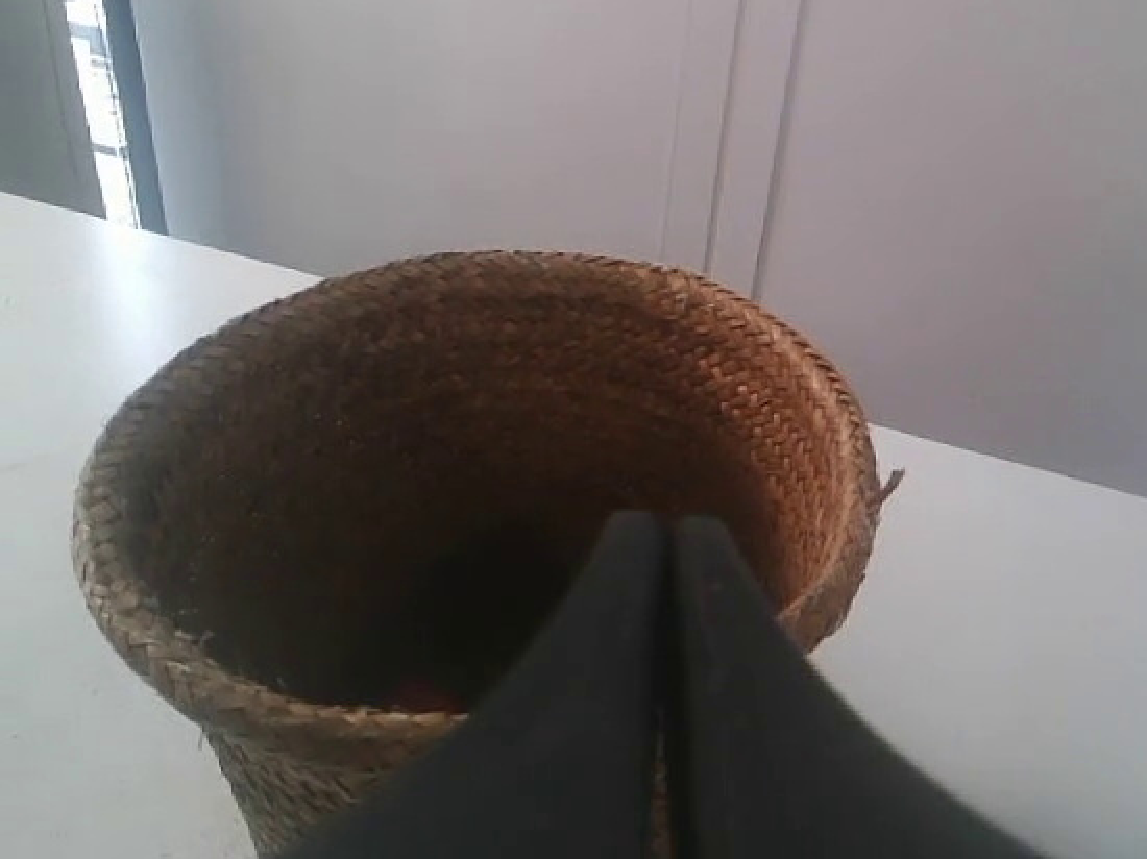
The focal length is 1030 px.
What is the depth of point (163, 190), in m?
1.59
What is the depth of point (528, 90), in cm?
131.5
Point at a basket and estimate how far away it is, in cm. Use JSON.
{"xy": [345, 503], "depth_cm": 45.8}
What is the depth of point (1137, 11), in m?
1.06
